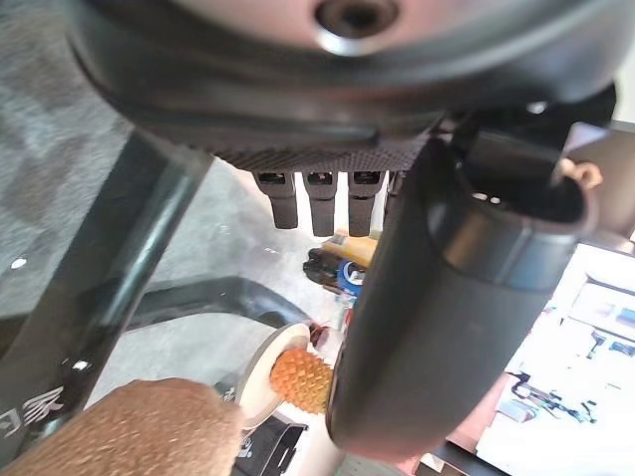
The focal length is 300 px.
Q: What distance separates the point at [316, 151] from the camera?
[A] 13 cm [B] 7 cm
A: B
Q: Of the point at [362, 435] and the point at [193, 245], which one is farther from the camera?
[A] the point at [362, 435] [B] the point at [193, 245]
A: B
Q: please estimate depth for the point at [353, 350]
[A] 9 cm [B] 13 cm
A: A
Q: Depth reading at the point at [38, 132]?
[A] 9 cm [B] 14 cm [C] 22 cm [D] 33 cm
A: C
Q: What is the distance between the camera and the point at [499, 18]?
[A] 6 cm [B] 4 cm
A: B
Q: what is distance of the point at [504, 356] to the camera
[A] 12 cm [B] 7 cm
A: B
